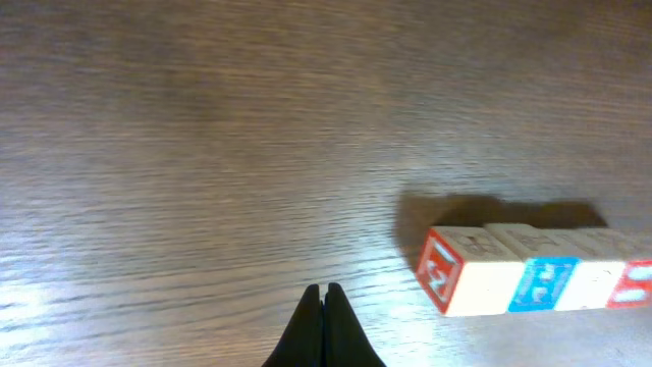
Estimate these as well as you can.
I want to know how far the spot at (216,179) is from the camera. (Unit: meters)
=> Roughly 0.128m.
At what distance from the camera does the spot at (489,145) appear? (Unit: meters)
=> Estimated at 0.151m.
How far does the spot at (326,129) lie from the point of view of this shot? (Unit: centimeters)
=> Roughly 13.0cm.
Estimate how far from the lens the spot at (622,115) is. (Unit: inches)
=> 6.4in from the camera.
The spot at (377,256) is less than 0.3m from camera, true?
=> yep
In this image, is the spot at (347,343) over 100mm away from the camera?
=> nope
